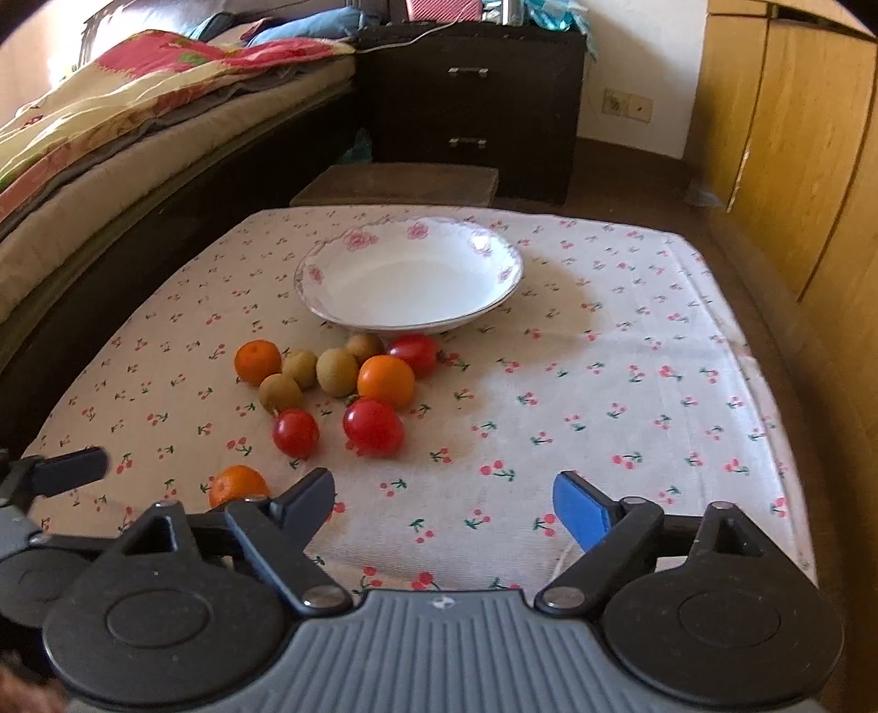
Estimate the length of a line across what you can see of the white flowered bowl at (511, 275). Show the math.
Actual size ≈ 18.5 cm
Edge pixels: (293, 281), (523, 263)
Size in pixels = √((523 - 293)² + (281 - 263)²) = 231 px
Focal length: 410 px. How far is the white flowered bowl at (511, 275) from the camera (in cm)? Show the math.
Depth = focal length · actual size / size in pixels = 410 · 18.5 / 231 = 32.8 cm
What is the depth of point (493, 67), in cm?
76.5
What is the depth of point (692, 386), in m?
0.262
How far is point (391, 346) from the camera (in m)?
0.269
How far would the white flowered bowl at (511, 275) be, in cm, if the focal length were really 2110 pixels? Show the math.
Depth = focal length · actual size / size in pixels = 2110 · 18.5 / 231 = 169.0 cm
